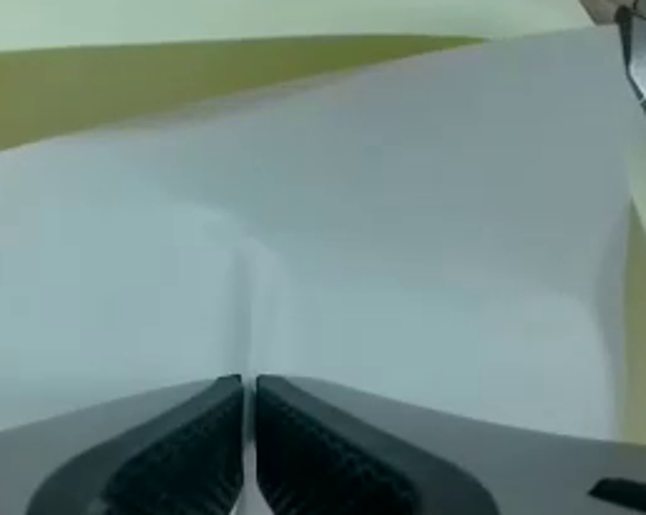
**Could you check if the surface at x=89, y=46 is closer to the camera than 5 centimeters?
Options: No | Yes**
No

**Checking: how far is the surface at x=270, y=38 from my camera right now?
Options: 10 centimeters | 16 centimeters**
10 centimeters

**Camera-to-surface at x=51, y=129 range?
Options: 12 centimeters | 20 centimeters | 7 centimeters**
12 centimeters

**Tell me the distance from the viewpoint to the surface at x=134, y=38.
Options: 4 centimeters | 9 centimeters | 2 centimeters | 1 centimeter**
9 centimeters

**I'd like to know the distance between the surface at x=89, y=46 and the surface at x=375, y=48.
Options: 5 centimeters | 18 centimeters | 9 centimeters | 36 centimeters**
9 centimeters

